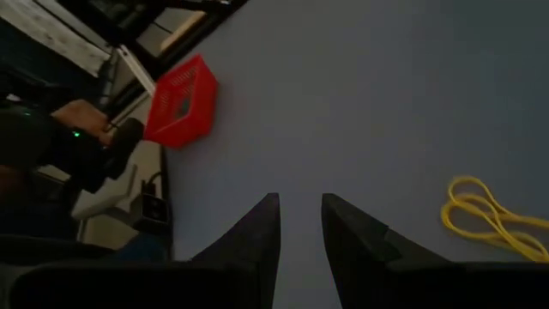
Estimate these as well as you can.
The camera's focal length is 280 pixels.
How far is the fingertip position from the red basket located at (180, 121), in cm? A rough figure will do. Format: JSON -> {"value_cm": 36}
